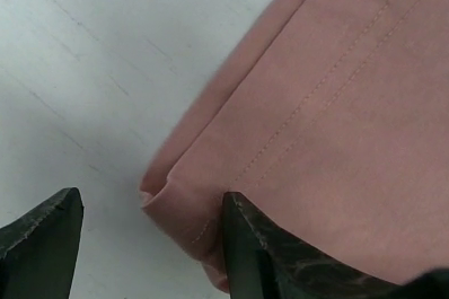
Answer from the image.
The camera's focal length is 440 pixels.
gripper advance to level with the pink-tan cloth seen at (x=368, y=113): 2 centimetres
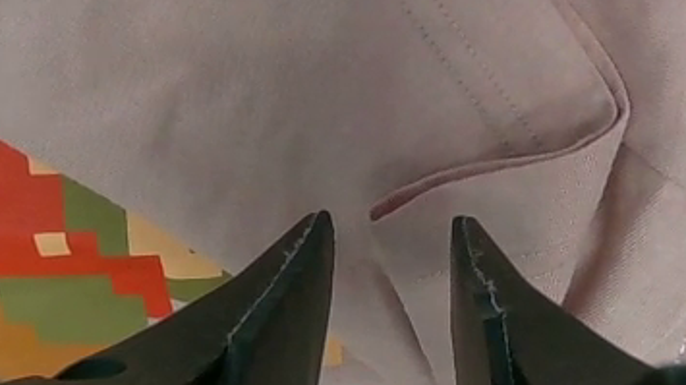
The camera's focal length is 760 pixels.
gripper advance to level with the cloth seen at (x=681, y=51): 3 centimetres
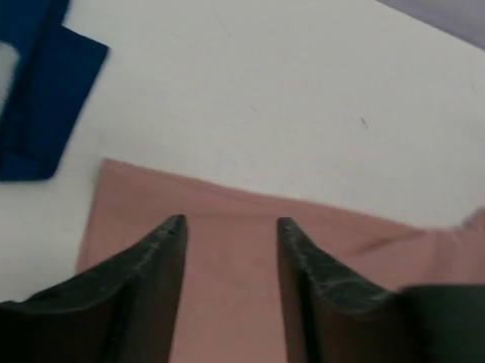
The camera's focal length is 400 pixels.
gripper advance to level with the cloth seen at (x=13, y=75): 18 centimetres
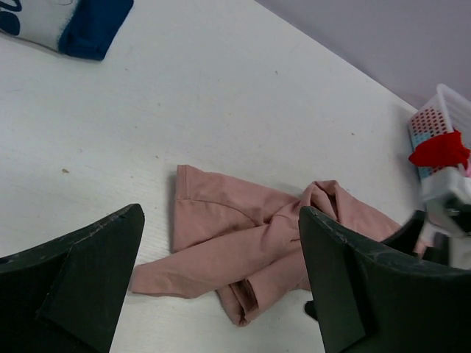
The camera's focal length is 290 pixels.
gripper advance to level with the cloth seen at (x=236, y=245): 8 centimetres
